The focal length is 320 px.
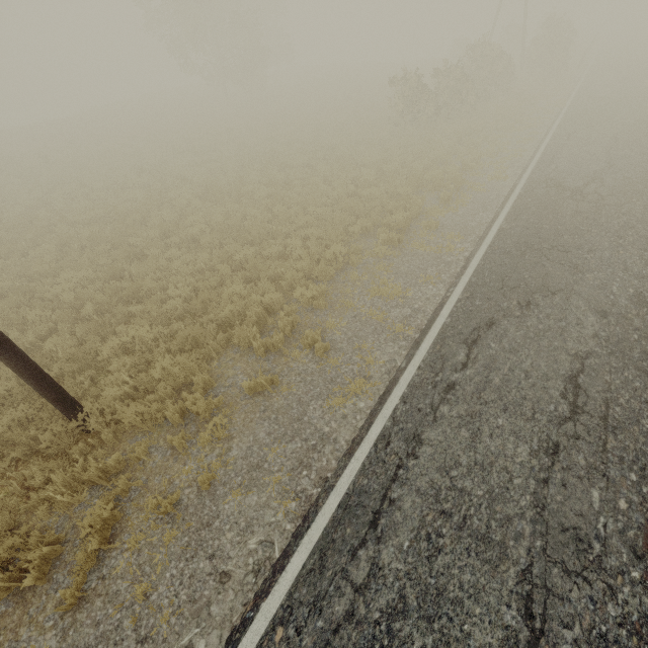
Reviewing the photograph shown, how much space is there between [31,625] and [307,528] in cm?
353

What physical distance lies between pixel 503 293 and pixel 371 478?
517 cm

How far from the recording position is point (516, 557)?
3793 mm

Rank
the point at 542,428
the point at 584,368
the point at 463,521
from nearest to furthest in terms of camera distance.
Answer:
the point at 463,521
the point at 542,428
the point at 584,368

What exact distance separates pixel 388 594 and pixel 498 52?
2718 centimetres

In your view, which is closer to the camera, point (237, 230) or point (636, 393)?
point (636, 393)

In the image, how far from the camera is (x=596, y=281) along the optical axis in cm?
718

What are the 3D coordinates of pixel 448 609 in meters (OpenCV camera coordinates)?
(1.36, 3.11, 3.54)

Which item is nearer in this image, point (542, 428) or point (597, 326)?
point (542, 428)

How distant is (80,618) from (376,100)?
103 feet

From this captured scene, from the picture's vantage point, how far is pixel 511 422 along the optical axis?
502 centimetres

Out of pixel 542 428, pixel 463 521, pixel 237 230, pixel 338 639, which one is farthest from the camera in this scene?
pixel 237 230

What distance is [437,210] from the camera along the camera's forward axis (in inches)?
427

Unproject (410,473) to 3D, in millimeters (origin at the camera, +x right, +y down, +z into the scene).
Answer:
(1245, 2148, 4660)

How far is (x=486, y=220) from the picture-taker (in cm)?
1016

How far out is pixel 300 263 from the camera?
8.93 meters

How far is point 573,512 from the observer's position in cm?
405

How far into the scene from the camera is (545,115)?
18297mm

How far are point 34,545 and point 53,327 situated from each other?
584cm

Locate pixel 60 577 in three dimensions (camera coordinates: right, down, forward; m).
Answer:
(-3.52, 3.39, 4.33)

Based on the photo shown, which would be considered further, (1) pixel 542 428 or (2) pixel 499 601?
(1) pixel 542 428
